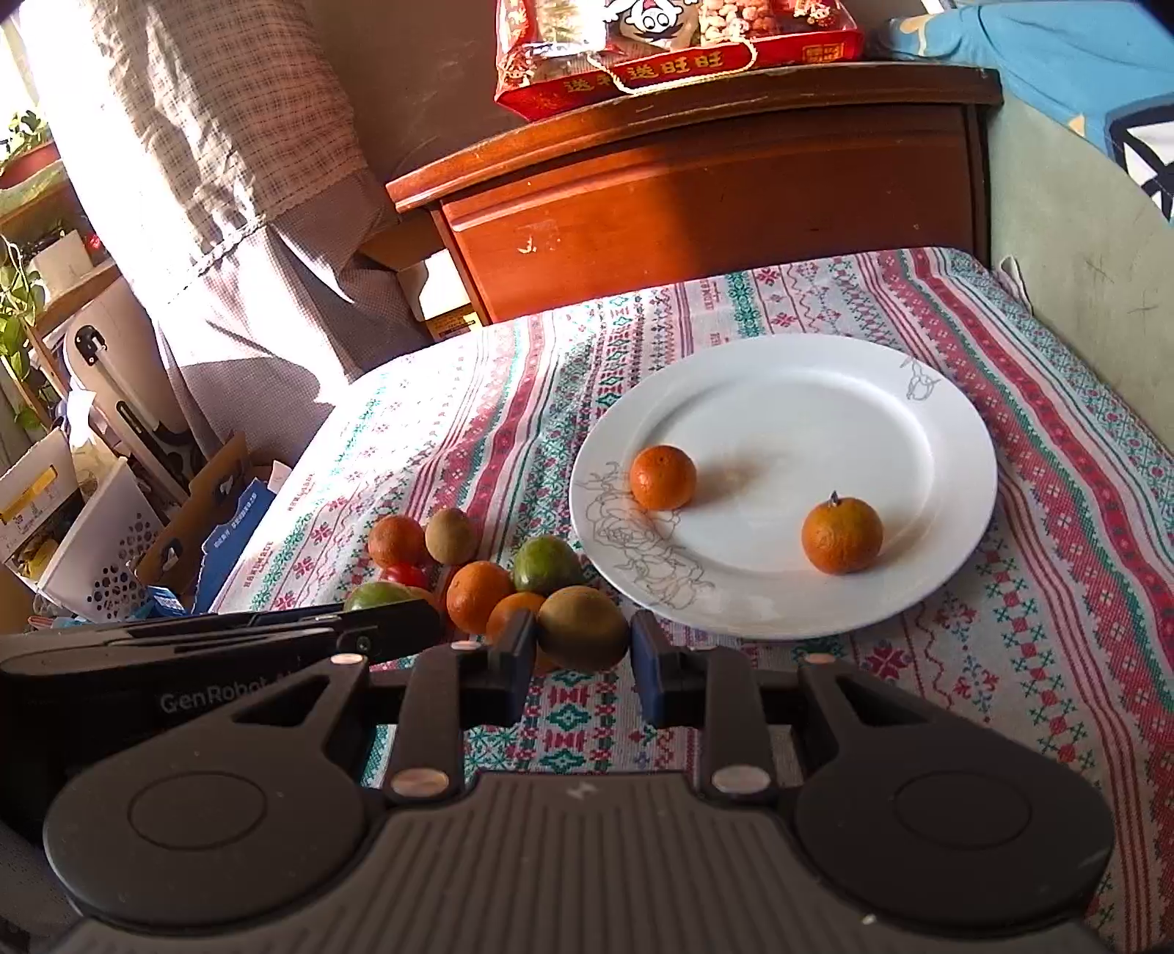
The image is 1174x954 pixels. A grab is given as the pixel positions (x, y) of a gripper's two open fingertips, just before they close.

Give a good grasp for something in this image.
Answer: [[597, 517], [740, 474]]

